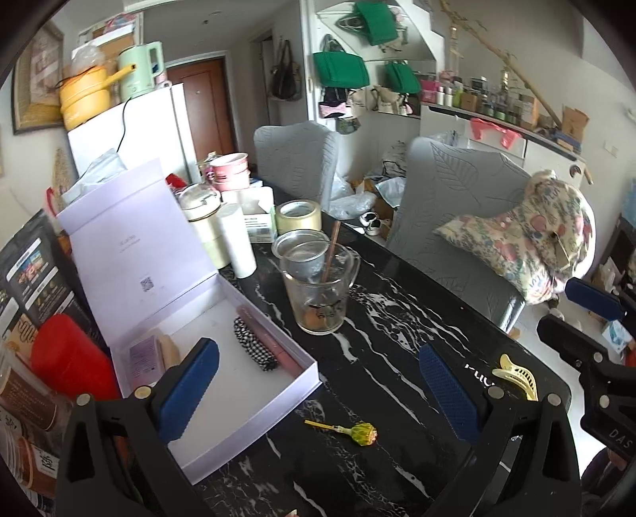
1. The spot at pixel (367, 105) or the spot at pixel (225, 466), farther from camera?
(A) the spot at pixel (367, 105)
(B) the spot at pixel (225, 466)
(A)
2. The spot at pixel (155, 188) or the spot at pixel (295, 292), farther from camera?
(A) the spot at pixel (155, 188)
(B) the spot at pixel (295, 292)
(A)
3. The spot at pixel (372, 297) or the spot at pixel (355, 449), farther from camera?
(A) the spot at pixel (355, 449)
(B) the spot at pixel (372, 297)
(B)
